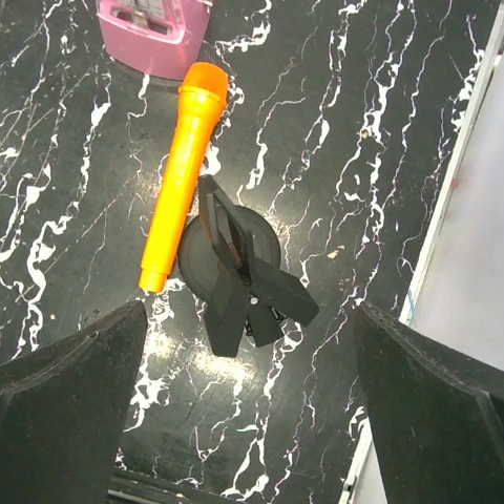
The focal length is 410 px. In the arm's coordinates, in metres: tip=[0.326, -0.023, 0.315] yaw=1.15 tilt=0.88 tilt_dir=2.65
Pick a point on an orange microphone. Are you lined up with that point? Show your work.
Orange microphone: at (203, 93)
Where the gripper would land if it went straight down: (242, 303)
Offset right in the picture ≈ -0.024 m
Offset up in the picture ≈ 0.178 m
Picture right, in the arm's axes = (cos(yaw), sin(yaw)) = (cos(1.15), sin(1.15)) = (0.408, 0.913)
Picture up, in the arm's axes = (-sin(yaw), cos(yaw)) = (-0.913, 0.408)
Move = offset right · picture right + offset up · picture up = -0.024 · (0.408, 0.913) + 0.178 · (-0.913, 0.408) = (-0.172, 0.051) m
Goal = tip + move = (0.326, -0.023) + (-0.172, 0.051) = (0.154, 0.028) m
Distance to move = √((-0.172)² + 0.051²) = 0.179 m
Lined up (within 0.02 m)? 0.179 ≥ 0.02, so no
